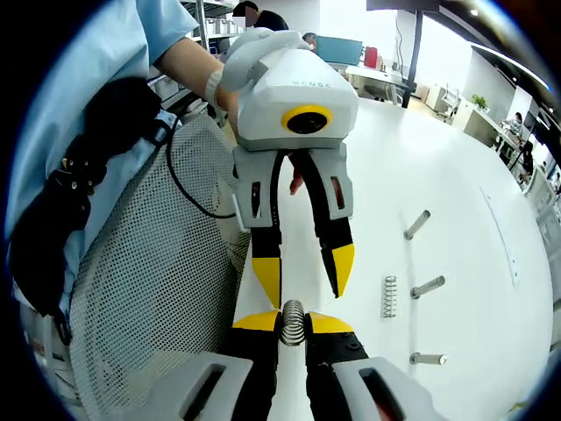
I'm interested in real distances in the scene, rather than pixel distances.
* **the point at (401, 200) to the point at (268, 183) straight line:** 26 cm.
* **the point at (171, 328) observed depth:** 16 cm.
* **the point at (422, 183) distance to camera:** 30 cm.
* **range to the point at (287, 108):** 8 cm.
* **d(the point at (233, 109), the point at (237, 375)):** 18 cm.
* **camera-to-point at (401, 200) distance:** 28 cm.
